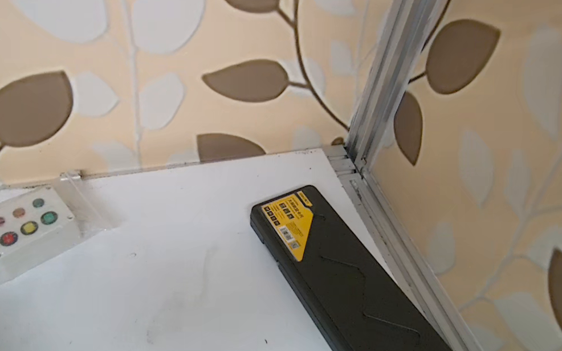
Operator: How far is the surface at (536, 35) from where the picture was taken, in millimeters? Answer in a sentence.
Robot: The depth is 346 millimetres.
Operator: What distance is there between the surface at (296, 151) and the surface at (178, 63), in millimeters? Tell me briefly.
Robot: Close to 214 millimetres.
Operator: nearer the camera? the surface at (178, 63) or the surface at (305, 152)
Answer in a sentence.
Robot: It looks like the surface at (178, 63) is nearer.
